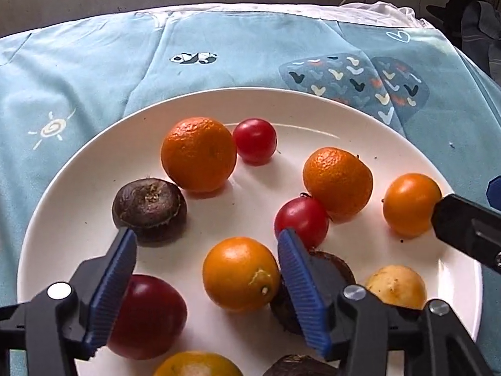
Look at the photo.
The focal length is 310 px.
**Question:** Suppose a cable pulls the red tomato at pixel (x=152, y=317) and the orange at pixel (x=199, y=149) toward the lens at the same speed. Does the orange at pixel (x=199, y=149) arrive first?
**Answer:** no

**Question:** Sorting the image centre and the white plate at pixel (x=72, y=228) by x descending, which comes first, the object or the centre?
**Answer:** the centre

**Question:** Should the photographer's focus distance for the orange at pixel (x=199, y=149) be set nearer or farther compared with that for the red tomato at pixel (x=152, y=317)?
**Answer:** farther

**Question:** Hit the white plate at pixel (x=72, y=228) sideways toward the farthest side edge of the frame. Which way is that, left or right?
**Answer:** right

